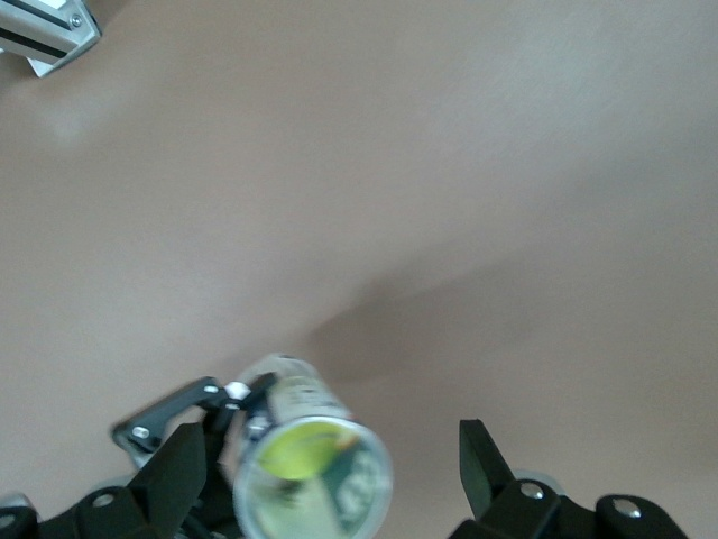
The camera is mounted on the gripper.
Query: Is the fingertip distance to the yellow ball located at 301,455 shorter than 2 in? Write 1 for yes and 0 for no.
Result: 0
